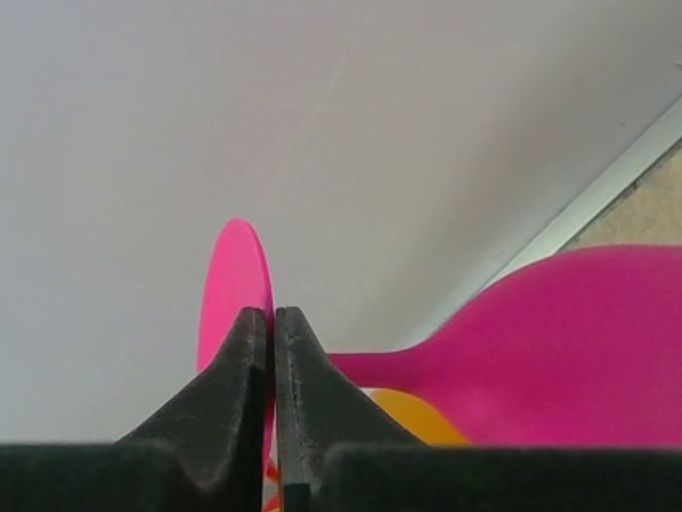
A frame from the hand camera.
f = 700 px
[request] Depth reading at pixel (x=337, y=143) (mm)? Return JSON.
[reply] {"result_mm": 388}
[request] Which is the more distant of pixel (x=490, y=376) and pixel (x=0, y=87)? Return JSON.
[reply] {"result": "pixel (x=0, y=87)"}
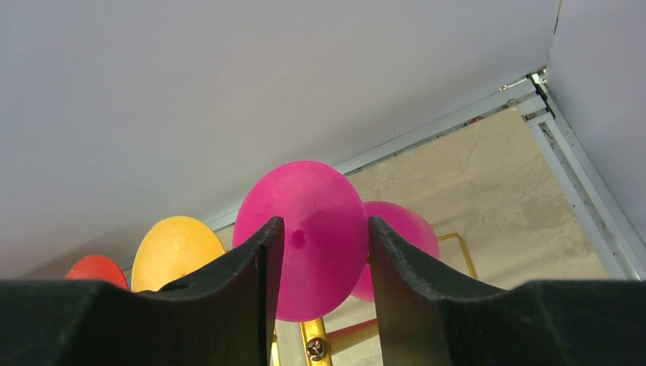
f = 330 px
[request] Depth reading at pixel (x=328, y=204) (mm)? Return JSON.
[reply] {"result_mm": 152}
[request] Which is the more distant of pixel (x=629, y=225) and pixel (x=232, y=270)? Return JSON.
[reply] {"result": "pixel (x=629, y=225)"}
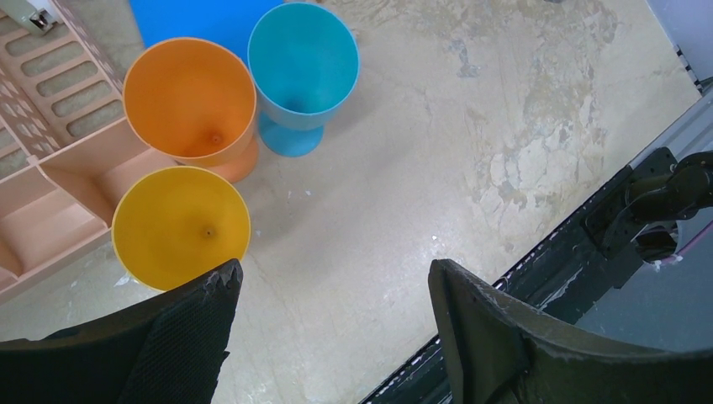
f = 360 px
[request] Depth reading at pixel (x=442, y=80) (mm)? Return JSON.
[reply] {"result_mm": 473}
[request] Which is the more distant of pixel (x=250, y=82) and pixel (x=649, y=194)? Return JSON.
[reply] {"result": "pixel (x=649, y=194)"}
